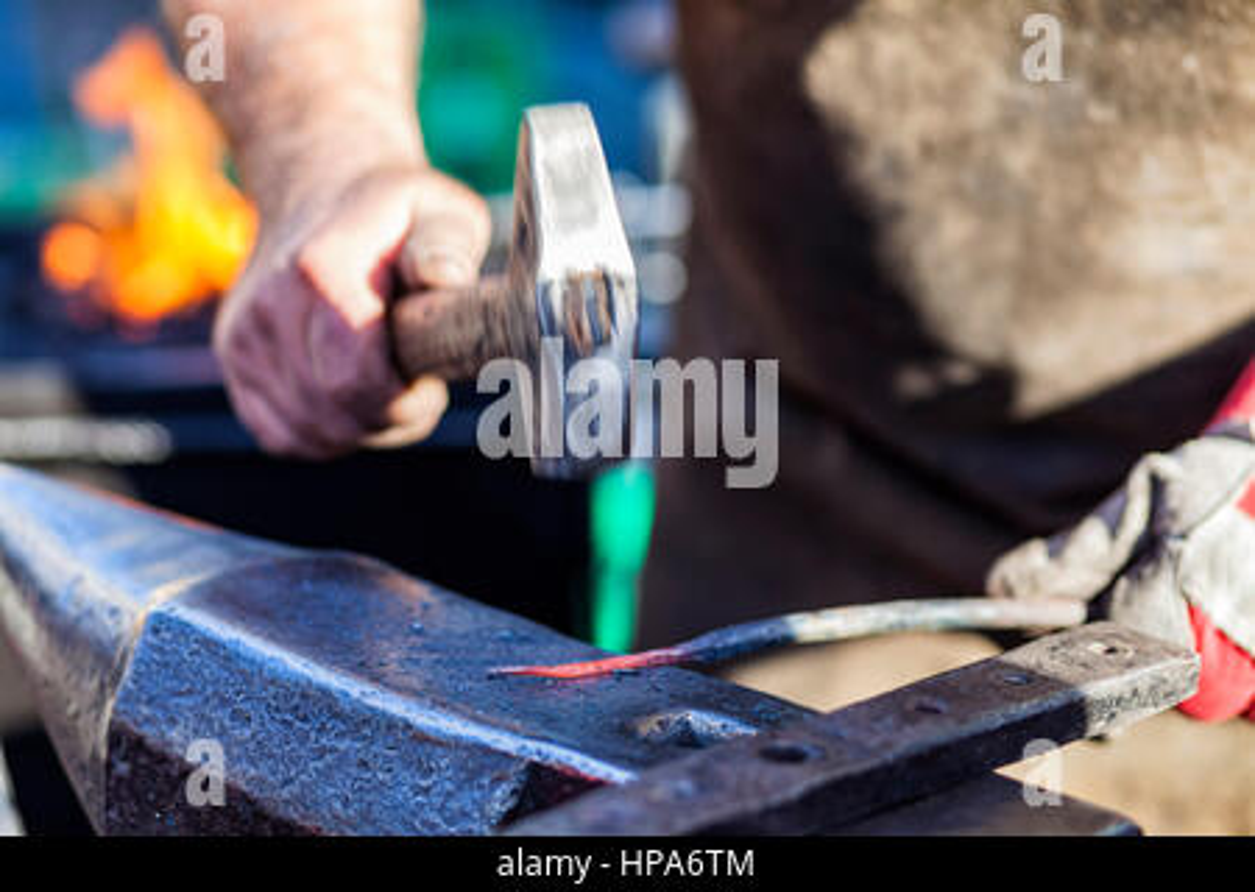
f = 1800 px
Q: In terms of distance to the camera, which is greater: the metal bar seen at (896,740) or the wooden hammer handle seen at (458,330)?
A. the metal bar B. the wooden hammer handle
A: B
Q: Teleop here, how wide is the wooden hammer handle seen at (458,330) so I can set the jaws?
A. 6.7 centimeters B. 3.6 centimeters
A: B
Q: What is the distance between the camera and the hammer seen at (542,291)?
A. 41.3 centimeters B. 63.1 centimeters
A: B
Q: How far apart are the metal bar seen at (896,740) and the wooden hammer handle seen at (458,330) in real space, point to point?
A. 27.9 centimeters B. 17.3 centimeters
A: A
